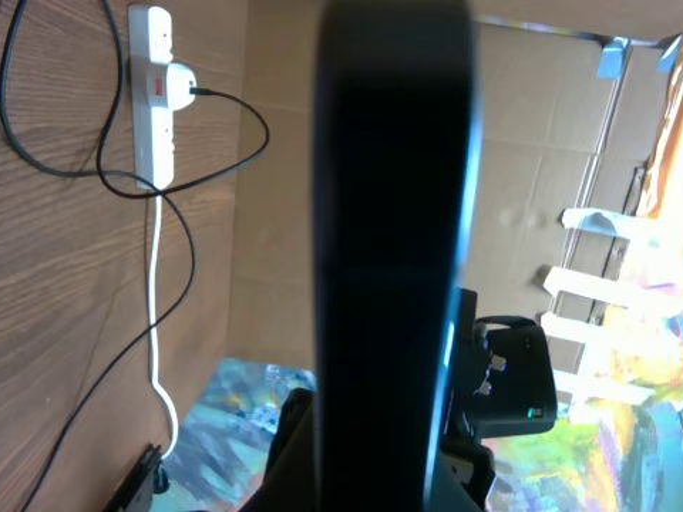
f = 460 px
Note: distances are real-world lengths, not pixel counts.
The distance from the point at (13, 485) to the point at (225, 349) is 696 mm.
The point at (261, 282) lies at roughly 1083 mm from the camera.
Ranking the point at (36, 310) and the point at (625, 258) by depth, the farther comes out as the point at (625, 258).
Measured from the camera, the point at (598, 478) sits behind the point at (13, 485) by 761 mm.
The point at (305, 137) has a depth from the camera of 982 mm.
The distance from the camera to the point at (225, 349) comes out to 1119 mm.
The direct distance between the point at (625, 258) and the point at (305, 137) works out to 749 mm.
